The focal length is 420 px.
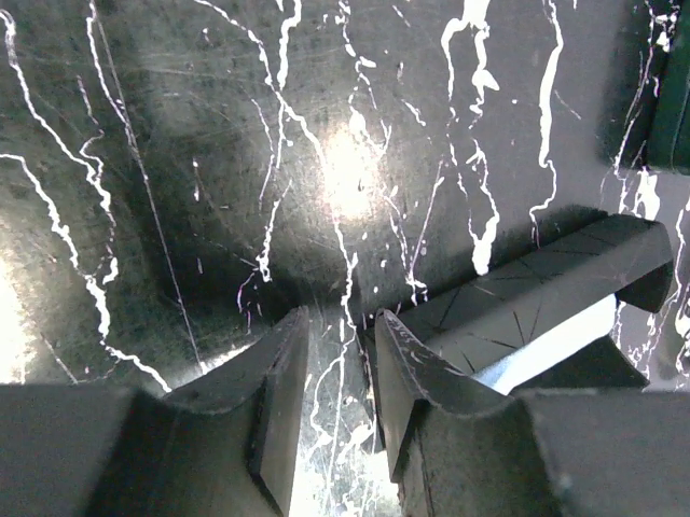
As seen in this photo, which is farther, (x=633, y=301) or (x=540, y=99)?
(x=633, y=301)

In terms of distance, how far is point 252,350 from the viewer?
0.329 ft

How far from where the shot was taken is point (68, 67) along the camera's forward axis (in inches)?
3.95

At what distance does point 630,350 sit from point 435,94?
0.246m

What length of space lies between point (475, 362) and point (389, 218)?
0.065 meters

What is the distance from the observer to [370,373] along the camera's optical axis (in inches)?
7.00

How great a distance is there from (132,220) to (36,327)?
0.039 meters

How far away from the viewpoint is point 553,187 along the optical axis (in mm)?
197

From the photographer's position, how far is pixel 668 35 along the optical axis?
0.203 meters

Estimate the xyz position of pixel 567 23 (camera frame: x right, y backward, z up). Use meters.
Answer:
(0.091, -0.170, 0.098)

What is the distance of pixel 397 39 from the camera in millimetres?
138

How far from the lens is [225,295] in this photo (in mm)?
137

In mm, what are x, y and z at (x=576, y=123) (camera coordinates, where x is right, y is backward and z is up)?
(105, -191, 64)

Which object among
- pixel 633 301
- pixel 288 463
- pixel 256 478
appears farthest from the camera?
pixel 633 301

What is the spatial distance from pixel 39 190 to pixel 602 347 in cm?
26.2

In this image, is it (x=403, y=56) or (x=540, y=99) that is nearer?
(x=403, y=56)

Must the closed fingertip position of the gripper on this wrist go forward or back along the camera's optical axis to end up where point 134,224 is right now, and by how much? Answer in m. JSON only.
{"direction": "back", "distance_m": 0.032}

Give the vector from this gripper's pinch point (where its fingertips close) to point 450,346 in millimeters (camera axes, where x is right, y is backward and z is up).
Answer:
(40, -7, -12)

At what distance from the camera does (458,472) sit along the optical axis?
0.052 metres

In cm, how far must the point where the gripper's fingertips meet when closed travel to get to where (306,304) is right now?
1.4

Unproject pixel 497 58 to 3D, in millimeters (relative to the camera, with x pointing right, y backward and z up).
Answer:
(58, -159, 78)

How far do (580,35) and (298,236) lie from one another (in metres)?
0.148

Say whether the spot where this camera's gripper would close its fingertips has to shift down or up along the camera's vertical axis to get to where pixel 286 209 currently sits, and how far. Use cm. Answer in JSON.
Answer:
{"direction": "up", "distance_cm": 3.7}

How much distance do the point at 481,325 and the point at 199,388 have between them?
0.116 metres

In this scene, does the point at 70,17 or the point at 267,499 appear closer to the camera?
the point at 267,499

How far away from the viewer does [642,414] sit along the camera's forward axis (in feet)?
0.106

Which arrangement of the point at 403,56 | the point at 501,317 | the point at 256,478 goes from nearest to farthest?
the point at 256,478 < the point at 403,56 < the point at 501,317
